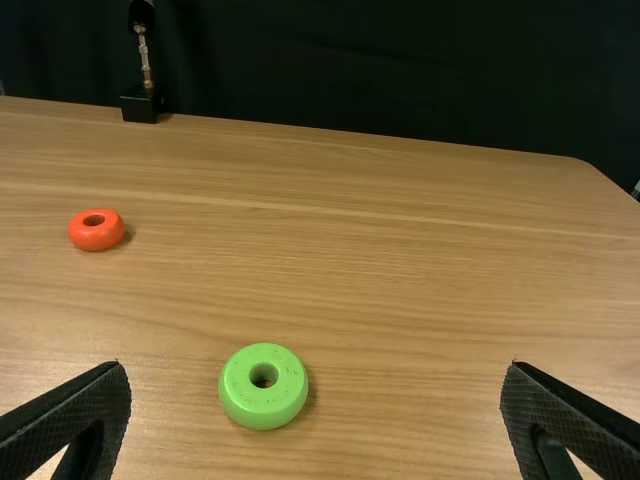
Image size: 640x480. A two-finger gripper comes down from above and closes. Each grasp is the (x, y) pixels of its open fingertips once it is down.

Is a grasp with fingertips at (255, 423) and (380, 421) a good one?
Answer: No

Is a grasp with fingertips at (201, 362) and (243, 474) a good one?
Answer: No

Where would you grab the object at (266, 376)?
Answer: [[201, 391], [323, 394]]

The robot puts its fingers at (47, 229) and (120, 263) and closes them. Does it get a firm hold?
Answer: No

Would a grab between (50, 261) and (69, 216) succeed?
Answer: No

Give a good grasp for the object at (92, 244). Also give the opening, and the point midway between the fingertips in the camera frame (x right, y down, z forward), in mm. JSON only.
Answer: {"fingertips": [[57, 245], [138, 228]], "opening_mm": 64, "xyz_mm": [-186, -5, 336]}

